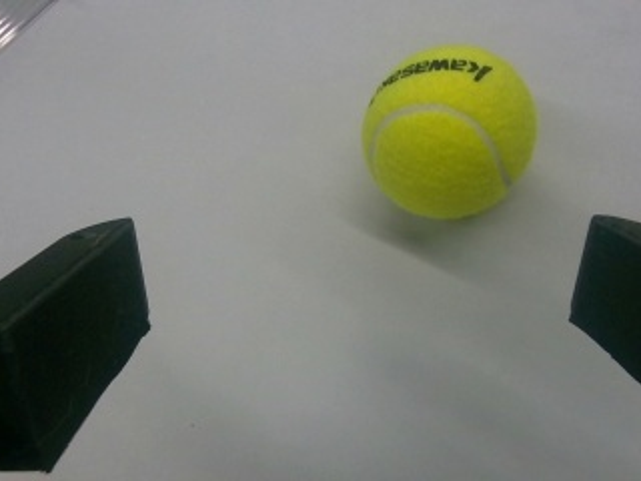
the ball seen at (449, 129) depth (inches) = 5.7
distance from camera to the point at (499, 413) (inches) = 6.1
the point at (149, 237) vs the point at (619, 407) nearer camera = point at (619, 407)
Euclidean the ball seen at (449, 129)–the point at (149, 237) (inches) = 6.3
